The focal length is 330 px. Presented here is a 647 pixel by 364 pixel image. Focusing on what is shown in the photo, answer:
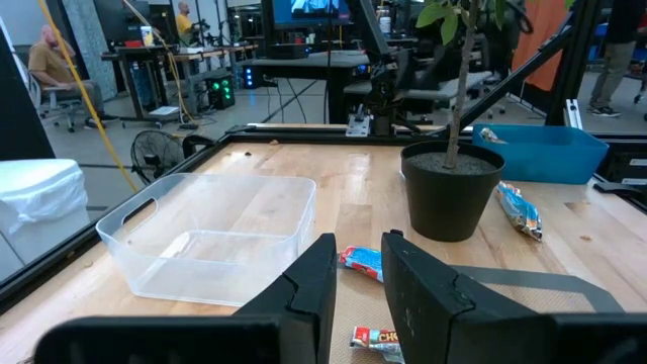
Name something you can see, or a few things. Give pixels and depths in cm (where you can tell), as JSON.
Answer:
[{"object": "clear tub", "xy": [217, 235]}, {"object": "bar", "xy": [363, 262], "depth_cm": 35.8}]

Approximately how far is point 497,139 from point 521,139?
8.3cm

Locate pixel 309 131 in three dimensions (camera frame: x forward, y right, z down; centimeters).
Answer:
(84.0, -4.2, -13.6)

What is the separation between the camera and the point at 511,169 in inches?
22.56

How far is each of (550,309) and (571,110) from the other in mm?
547

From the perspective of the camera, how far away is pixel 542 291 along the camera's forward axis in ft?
1.097

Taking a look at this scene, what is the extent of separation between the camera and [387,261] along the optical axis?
0.315ft

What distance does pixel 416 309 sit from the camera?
3.00 inches

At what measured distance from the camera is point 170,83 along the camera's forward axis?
3.663 m

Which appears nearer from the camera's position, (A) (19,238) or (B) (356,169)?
(B) (356,169)

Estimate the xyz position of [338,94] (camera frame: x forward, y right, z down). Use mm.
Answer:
(1157, 42, -320)

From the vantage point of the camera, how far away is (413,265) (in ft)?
0.263

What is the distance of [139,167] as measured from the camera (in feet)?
6.837

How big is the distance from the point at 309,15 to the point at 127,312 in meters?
1.198

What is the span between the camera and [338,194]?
53.8cm

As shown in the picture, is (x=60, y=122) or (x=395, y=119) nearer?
(x=395, y=119)

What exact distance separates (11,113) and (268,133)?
205.9 centimetres

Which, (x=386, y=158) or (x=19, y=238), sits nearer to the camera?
(x=386, y=158)
